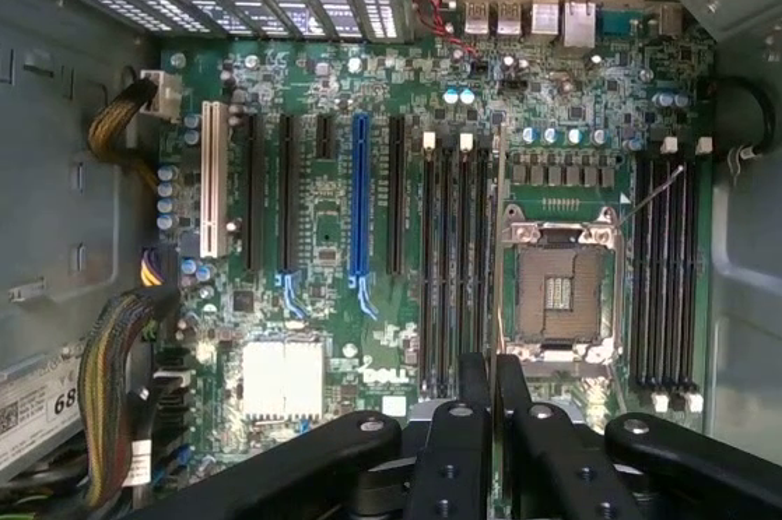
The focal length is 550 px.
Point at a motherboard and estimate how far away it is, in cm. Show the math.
Pixel: (381, 210)
Edge pixels: (177, 260), (707, 226)
Apparent span = √((707 − 177)² + (260 − 226)²) = 531 px
True span ≈ 31.1 cm
Distance from the camera = focal length × true span / apparent span = 550 × 31.1 / 531 = 32.2 cm
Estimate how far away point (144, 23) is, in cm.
28.8
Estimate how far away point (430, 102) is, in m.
0.32
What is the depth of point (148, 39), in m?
0.31
